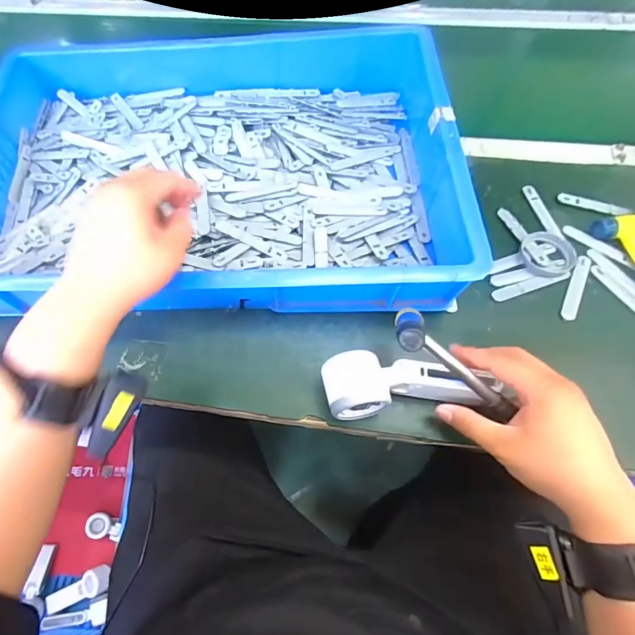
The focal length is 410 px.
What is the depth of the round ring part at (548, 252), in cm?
48.6
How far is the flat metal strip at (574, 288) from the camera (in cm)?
46.8
